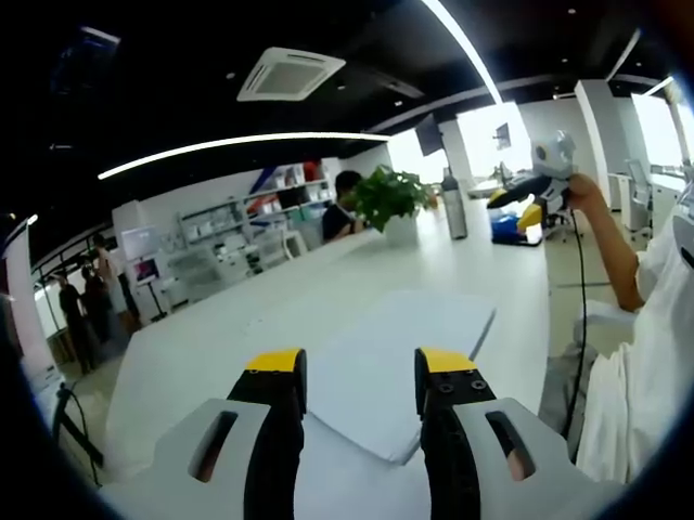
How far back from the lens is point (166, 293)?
Roughly 2046 millimetres.
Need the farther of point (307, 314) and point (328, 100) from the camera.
Point (328, 100) lies farther out.
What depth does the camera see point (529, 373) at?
It's about 186 millimetres away.
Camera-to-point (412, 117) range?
Roughly 5018 millimetres.
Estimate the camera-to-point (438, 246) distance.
That's 788 millimetres.
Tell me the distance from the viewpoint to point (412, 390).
235 millimetres.
